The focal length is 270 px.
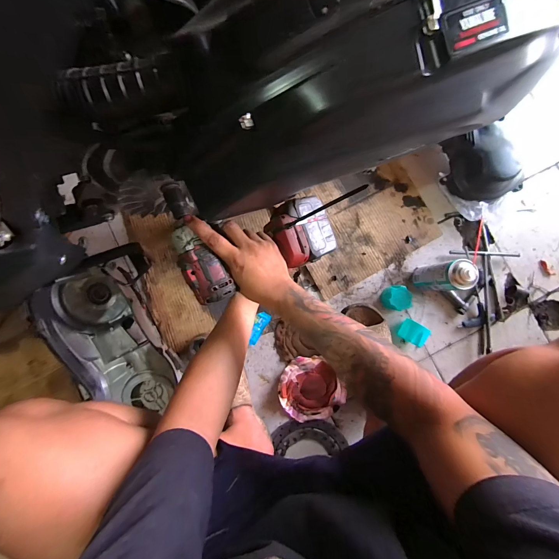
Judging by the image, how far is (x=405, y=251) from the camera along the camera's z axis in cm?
71.8

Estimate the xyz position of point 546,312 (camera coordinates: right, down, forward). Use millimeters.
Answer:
(717, 89, 727)

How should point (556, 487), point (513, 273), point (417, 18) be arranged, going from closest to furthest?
point (417, 18)
point (556, 487)
point (513, 273)

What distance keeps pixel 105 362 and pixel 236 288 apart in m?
0.457

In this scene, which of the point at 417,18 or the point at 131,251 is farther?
the point at 131,251

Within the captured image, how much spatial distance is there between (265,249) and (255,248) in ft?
0.059

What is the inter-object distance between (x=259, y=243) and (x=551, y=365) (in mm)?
347

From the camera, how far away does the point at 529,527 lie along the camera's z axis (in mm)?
185

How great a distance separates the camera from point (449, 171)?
70.7 cm

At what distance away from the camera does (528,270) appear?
0.720 meters

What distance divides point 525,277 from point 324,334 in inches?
27.35

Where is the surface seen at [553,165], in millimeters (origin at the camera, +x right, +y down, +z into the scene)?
(752, -311, 739)

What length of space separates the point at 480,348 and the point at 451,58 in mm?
720

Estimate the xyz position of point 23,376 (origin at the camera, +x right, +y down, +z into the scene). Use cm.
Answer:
(-61.2, 23.2, 66.8)

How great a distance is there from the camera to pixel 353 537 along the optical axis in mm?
251

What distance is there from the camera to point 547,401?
0.253m

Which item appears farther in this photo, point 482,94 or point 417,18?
point 482,94

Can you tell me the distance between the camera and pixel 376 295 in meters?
0.714

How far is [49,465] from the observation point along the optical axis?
0.951 ft

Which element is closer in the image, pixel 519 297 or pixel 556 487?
pixel 556 487

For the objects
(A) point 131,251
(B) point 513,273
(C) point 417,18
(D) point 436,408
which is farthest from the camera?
(B) point 513,273

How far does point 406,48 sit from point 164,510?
0.428 m

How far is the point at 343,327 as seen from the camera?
35.6 centimetres
